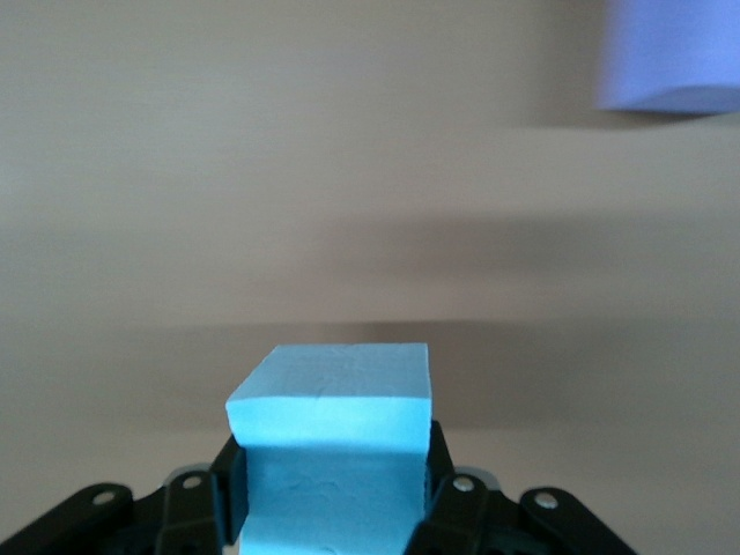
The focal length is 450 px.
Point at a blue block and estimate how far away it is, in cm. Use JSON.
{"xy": [330, 421], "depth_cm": 13.0}
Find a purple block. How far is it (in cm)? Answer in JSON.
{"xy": [672, 52], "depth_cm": 17.5}
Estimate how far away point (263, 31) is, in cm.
22.4
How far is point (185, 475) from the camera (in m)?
0.118
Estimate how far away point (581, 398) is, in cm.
25.9
